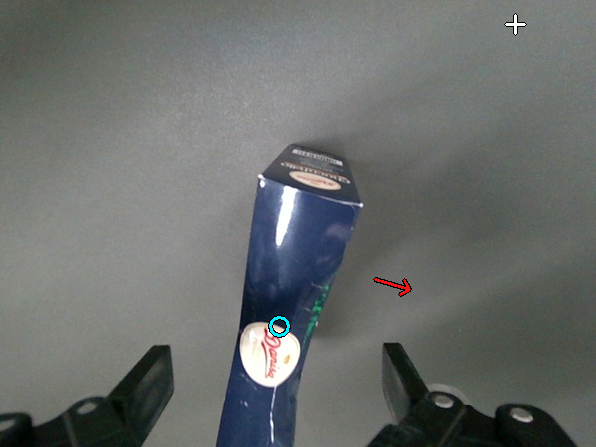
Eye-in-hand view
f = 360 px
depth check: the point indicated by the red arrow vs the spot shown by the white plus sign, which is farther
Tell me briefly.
The farther one is the point indicated by the red arrow.
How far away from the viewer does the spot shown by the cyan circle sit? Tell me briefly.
Close to 0.137 m.
